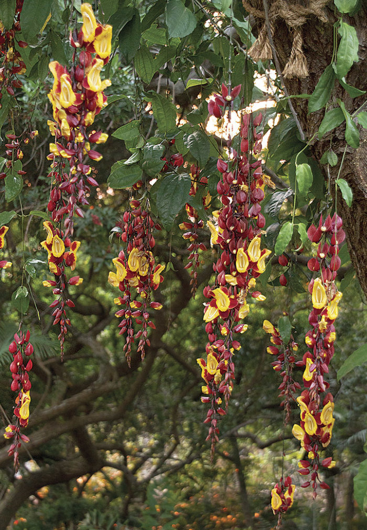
[request] Depth estimate for the rope at (297, 59), please. [feet]
[reply] ~4.4 feet.
[request] Work out how far the drooping inflorescence at (231, 265) is from the camera's viewpoint. [feet]
[reply] ~4.0 feet.
[request] Has the green leaf at (346, 50) got more than 6 feet of space between it and the camera? True or false?
[reply] False.
